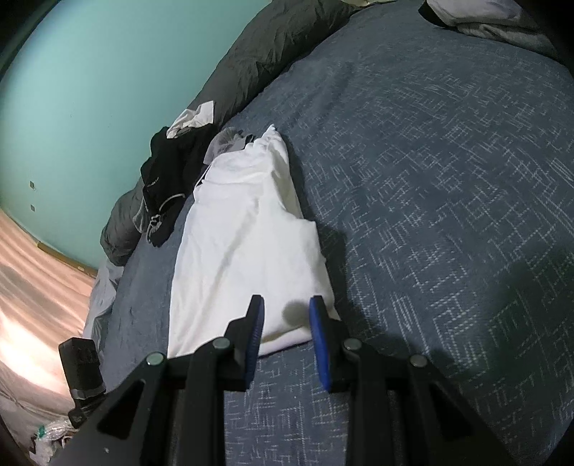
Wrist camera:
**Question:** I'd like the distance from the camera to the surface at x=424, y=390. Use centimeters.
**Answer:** About 5.1 centimeters

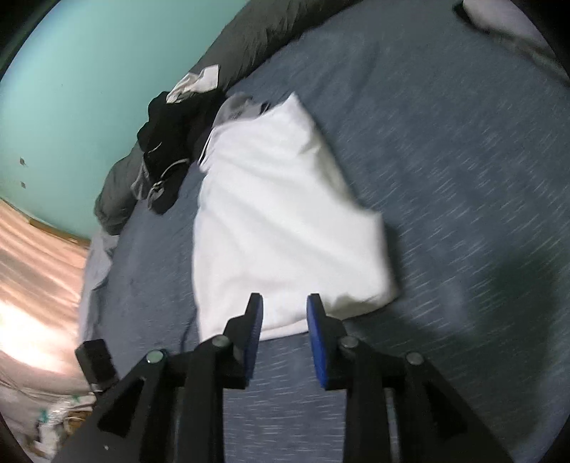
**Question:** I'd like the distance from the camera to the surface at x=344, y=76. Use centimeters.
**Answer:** About 26.2 centimeters

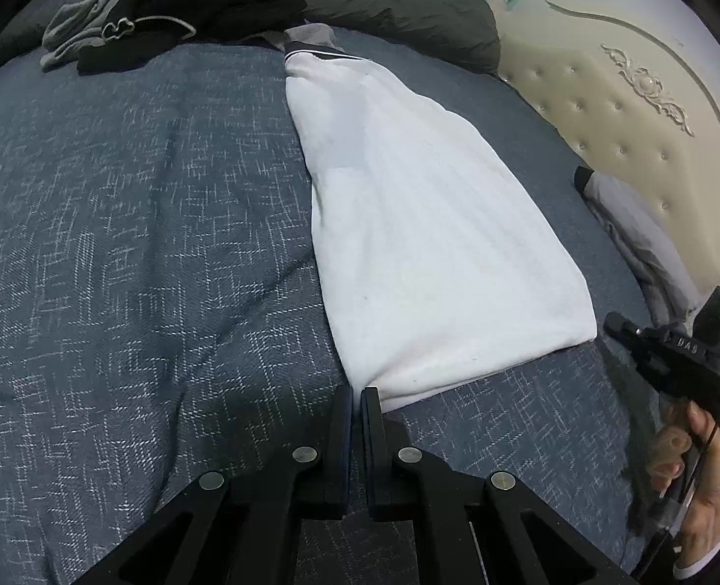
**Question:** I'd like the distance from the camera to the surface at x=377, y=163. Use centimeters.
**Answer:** About 18.7 centimeters

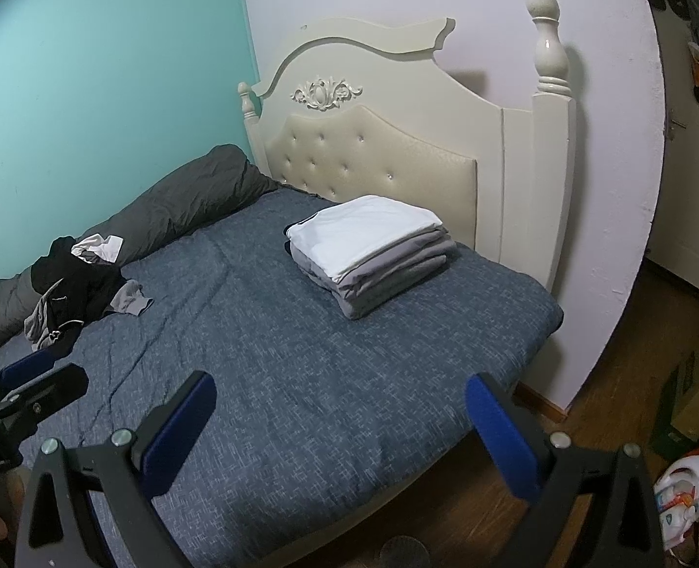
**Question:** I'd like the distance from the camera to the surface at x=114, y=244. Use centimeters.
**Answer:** About 95.7 centimeters

